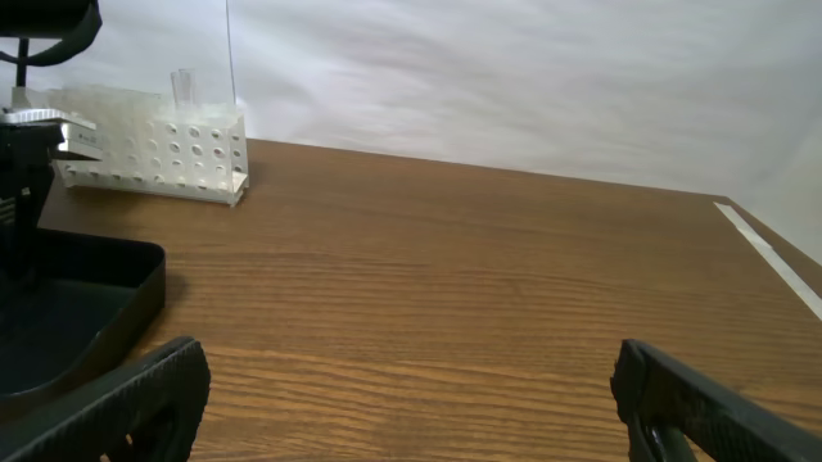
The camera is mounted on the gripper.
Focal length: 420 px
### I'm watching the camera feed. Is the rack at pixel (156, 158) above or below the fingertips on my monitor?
Above.

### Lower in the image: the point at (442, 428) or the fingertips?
The point at (442, 428).

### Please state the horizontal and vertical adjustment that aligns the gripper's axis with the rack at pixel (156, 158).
26.4 cm left; 5.9 cm down.

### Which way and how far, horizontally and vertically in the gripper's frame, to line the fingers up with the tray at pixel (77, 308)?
24.6 cm left; 11.9 cm down.

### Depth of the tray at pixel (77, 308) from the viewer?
~30.6 cm.

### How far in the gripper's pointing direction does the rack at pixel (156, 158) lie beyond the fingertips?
~33.3 cm.

